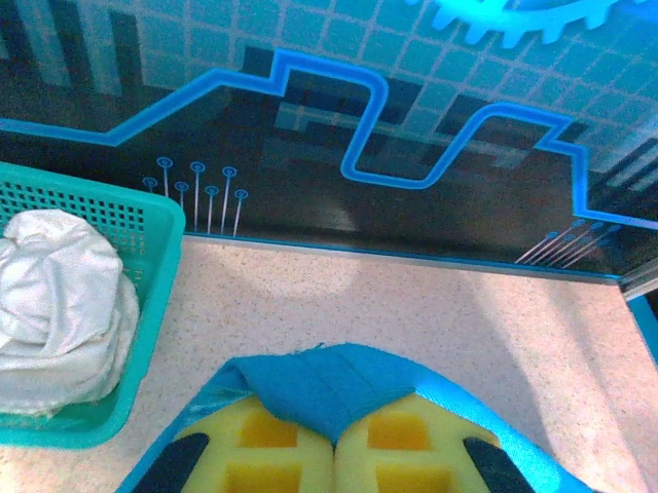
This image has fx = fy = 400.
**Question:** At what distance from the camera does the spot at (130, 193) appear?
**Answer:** 44.9 centimetres

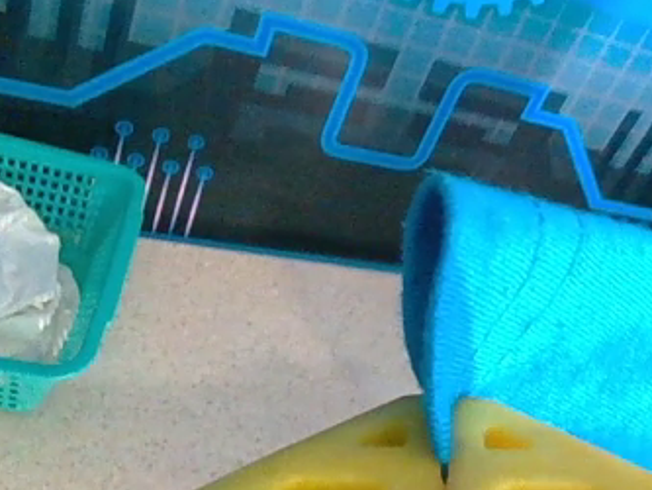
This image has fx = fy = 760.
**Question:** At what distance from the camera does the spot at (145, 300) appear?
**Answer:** 83.1 centimetres

